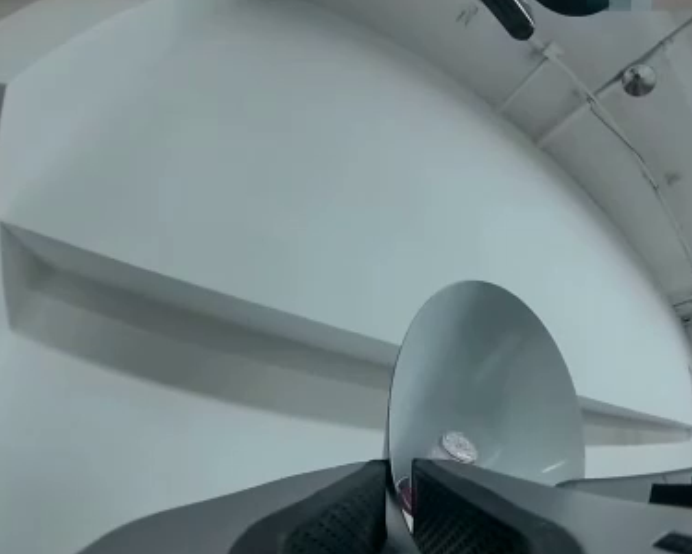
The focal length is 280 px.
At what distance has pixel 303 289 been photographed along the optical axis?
1.589 ft

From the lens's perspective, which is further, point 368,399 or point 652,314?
point 652,314

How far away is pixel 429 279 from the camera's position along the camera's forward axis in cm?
60.0

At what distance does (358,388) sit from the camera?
1.946ft

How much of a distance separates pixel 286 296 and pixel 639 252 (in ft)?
10.112

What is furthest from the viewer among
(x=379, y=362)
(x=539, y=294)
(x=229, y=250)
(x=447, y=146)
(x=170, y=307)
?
(x=447, y=146)

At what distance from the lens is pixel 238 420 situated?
0.486 meters

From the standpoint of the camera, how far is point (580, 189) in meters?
1.557

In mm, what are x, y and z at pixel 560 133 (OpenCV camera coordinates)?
(1277, -961, 1376)

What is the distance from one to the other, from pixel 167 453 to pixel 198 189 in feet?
1.577

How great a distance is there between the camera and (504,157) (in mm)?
1129

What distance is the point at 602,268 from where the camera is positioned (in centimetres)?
113.9

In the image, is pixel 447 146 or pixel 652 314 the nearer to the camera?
pixel 447 146

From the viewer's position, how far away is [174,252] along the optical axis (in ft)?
1.437

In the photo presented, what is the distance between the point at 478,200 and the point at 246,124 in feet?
2.309

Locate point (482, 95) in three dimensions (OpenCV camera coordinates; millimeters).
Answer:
(741, -1096, 1398)

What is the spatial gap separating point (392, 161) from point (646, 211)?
231.1 cm
